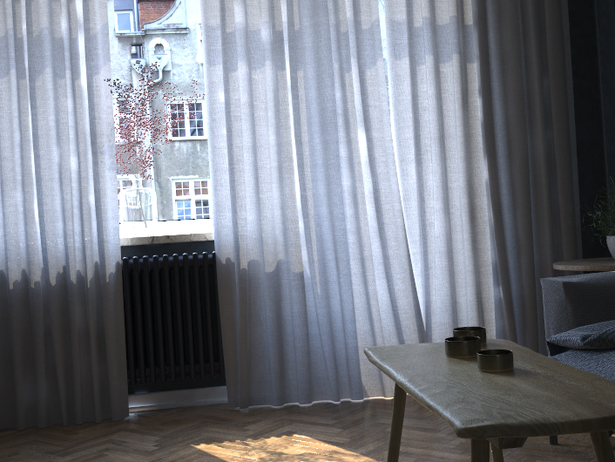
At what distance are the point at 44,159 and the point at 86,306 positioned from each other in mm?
696

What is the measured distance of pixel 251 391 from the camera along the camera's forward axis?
366 centimetres

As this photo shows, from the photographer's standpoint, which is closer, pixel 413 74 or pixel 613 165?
pixel 413 74

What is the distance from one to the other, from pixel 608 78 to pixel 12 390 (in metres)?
3.30

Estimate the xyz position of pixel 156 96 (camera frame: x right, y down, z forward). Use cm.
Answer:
(-78, -70, 400)

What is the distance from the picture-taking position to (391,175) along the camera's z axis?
3.71 m

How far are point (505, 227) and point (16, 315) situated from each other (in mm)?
2329

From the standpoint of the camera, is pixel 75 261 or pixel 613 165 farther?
pixel 613 165

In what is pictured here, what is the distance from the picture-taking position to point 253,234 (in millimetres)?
3667

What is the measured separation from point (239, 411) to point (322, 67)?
1.66 metres

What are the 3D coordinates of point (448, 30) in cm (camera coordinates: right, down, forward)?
(69, -98, 374)

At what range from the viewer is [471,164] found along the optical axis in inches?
148

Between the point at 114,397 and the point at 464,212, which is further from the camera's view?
the point at 464,212

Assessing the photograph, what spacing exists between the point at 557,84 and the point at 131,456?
2614mm

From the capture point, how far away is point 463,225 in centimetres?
378

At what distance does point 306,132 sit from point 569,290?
1519 mm

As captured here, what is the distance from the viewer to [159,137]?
4001 mm

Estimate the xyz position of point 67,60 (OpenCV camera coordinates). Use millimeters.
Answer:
(-1105, -784, 3565)

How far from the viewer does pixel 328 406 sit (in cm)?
357

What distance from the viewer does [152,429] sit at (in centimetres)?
336

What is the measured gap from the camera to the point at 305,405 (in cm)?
362
